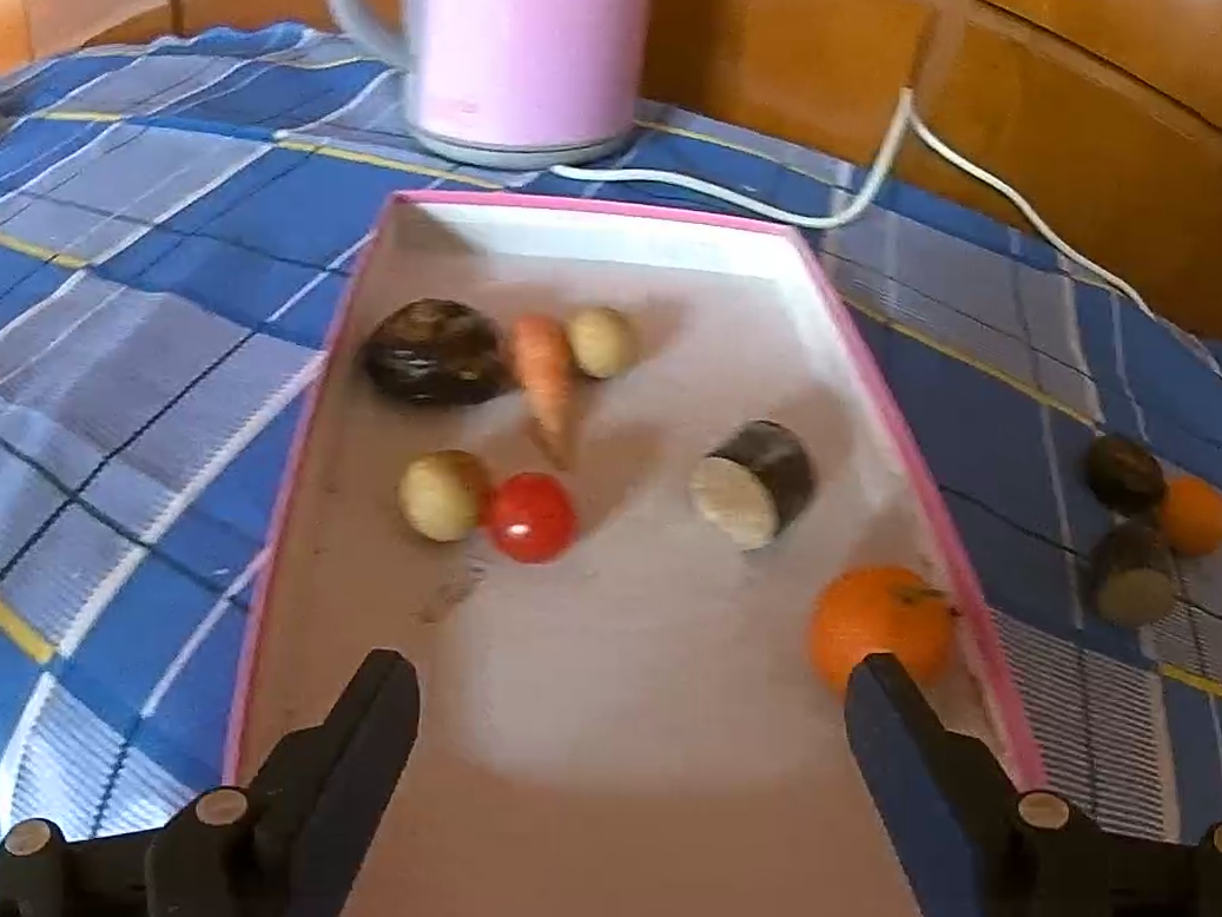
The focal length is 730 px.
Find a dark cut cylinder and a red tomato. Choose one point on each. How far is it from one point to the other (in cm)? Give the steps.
Dark cut cylinder: at (754, 485), depth: about 20.5 cm
Red tomato: at (533, 518), depth: about 19.4 cm
Difference across the image: about 6.2 cm
Depth difference = 20.5 - 19.4 = 1.1 cm
Total distance = sqrt(difference across the image^2 + depth difference^2) = sqrt(6.2^2 + 1.1^2) = 6.3 cm
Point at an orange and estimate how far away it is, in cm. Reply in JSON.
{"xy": [878, 624], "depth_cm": 17.3}
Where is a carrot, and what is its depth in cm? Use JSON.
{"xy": [548, 382], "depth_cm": 24.4}
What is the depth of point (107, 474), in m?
0.201
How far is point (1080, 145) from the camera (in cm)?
43.6
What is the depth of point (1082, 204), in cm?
46.3
